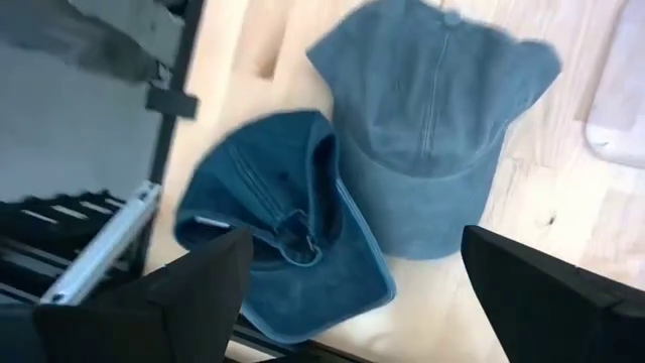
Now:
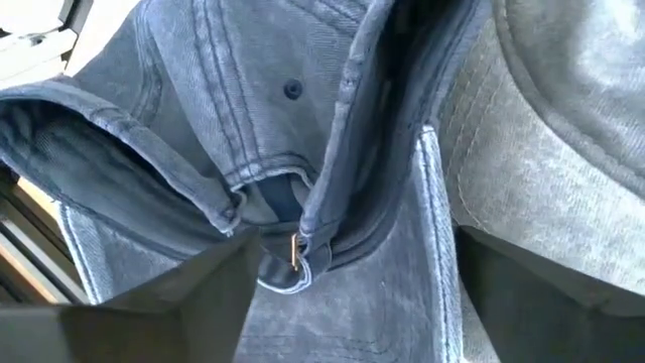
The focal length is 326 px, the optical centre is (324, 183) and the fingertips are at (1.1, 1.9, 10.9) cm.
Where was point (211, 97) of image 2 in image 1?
[253, 193]
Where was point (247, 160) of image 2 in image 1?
[277, 213]
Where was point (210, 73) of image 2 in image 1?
[248, 183]
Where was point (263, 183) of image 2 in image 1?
[286, 220]
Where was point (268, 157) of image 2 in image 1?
[285, 209]
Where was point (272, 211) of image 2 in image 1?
[293, 234]
